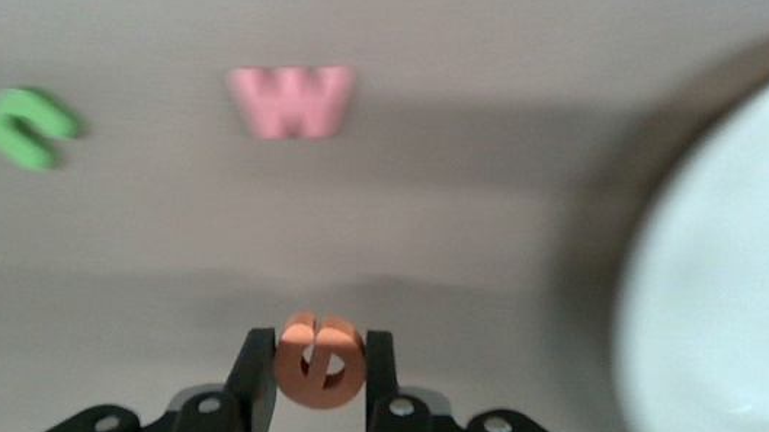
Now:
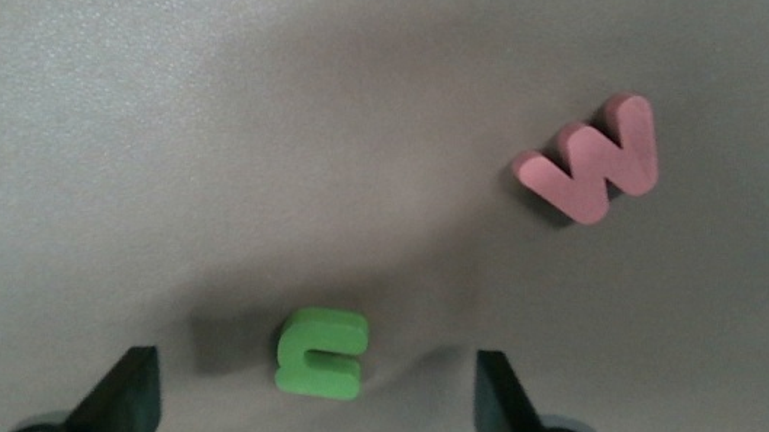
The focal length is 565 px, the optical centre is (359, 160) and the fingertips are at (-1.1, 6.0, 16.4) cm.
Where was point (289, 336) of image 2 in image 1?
out of view
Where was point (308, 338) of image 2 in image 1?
[9, 105]
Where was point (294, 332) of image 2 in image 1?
out of view
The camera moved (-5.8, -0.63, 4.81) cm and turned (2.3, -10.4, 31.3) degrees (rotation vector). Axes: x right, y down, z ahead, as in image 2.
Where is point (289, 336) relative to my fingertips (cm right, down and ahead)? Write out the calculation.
Same point in image 1: out of view, so can't triangulate
Estimated depth ≈ 15.3 cm
Right of the camera = (x - centre x) · depth / focal length = (289 - 359) · 15.3 / 565 = -1.9 cm
Down from the camera = (y - centre y) · depth / focal length = (336 - 160) · 15.3 / 565 = 4.8 cm
From the fingertips = (right, down, depth) - fingertips = (-1.9, 4.8, 15.3) - (-1.1, 6.0, 16.4) = (-0.8, -1.2, -1.1) cm
Between the fingers? maybe
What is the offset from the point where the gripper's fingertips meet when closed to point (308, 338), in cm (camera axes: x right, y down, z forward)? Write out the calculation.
Same point in image 1: (9, 105)
Lens distortion: small
With the camera's turn undone = (9, 105) rotated by (-2.3, 10.4, -31.3) degrees = (158, 278)
Shift in x = 158 - 308 = -150 px
Pixels from centre = 158 - 359 = -201 px
Depth = (focal length · move right - pixels from centre · move ahead) / shift = (565 · (-5.8) - (-201) · 4.81) / (-150) = (-3277 - (-966.81)) / (-150) = -2310.19 / (-150) = 15.4 cm
Right of the camera = (x - centre x) · depth / focal length = (308 - 359) · 15.4 / 565 = -1.4 cm
Down from the camera = (y - centre y) · depth / focal length = (338 - 160) · 15.4 / 565 = 4.9 cm
From the fingertips = (right, down, depth) - fingertips = (-1.4, 4.9, 15.4) - (-1.1, 6.0, 16.4) = (-0.3, -1.1, -1.0) cm
Between the fingers? maybe
